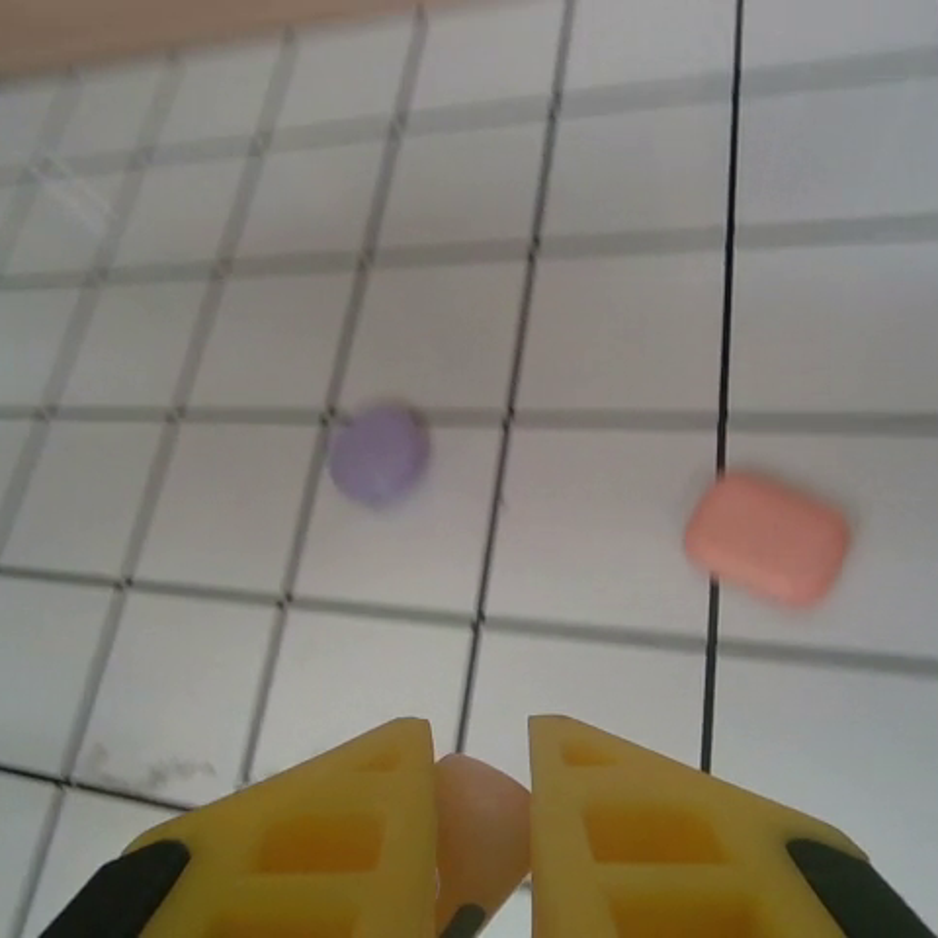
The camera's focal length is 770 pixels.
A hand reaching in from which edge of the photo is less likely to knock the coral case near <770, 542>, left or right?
Left.
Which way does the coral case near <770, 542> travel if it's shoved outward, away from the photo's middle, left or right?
Right.
